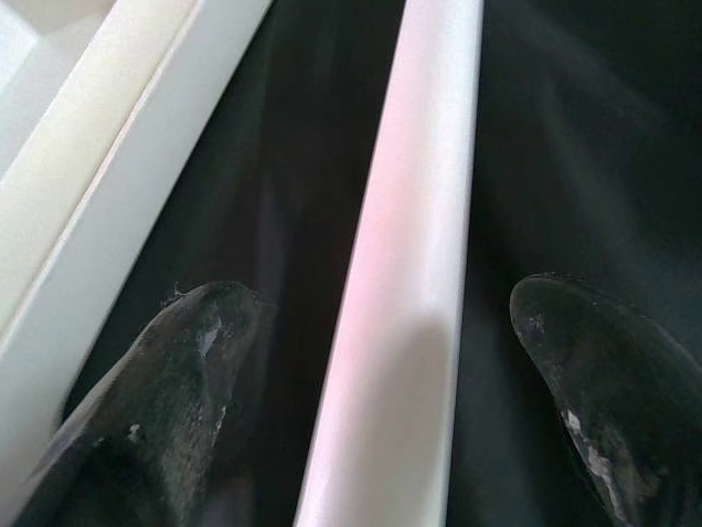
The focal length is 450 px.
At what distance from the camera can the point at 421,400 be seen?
0.101 meters

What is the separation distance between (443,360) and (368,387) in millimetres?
19

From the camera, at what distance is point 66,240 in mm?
140

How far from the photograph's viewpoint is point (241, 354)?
0.093m

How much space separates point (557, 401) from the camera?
84 millimetres

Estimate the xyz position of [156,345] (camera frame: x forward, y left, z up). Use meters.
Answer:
(0.066, 0.029, -0.012)

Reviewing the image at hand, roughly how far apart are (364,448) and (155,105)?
0.134 m

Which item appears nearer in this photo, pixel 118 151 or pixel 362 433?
pixel 362 433

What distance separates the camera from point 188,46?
0.164 m

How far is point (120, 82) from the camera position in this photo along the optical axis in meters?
0.155

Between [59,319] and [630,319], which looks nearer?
[630,319]

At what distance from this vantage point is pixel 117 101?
15.3 centimetres

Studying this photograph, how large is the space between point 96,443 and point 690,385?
0.251 feet

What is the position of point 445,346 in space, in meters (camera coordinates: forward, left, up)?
(0.105, -0.022, -0.020)

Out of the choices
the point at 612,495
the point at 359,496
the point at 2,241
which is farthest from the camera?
the point at 2,241

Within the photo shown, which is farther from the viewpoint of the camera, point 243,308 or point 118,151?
point 118,151

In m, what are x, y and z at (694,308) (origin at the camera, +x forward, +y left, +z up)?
(0.101, -0.079, -0.010)

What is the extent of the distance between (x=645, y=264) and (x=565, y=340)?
0.046m

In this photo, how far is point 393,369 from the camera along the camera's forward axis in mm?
105

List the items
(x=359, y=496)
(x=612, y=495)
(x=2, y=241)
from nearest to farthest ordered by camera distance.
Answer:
(x=612, y=495), (x=359, y=496), (x=2, y=241)

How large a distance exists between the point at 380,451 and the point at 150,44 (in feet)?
0.515

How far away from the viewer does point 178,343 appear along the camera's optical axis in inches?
2.66

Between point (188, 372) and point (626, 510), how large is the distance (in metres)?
0.067
